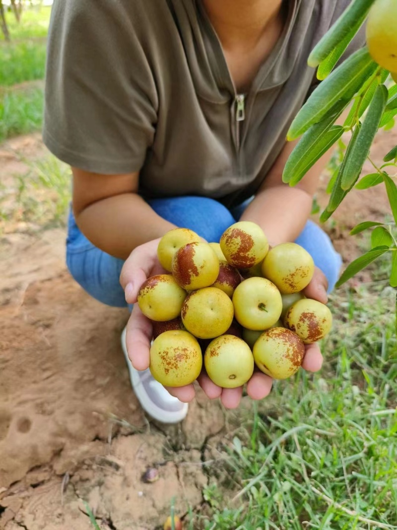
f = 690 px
What's the depth of the blue jeans in this frame?
A. 42.6 centimetres B. 87.3 centimetres
B
Measure the straight-line distance from the blue jeans at 182,215 to the green leaf at 364,139.
A. 72.2 centimetres B. 37.4 centimetres C. 269.3 centimetres D. 139.5 centimetres
B
Range to the white sandal?
A. 654.6 centimetres B. 91.5 centimetres C. 339.8 centimetres D. 176.3 centimetres
B
Work out how far the green leaf at 364,139 is from the camera's viewpoint.
A. 204.5 centimetres B. 53.2 centimetres C. 27.1 centimetres D. 104.3 centimetres
B
How far does the camera sit from the spot at pixel 94,75?
A. 74.2 centimetres B. 132.8 centimetres
A
Estimate the distance that separates the white sandal at 154,393 and the spot at pixel 65,322.
A. 215.6 centimetres B. 101.1 centimetres C. 22.2 centimetres D. 47.4 centimetres
C
Which is nearer to us in this shot, the spot at pixel 396,23 or the spot at pixel 65,322?
A. the spot at pixel 396,23 B. the spot at pixel 65,322
A
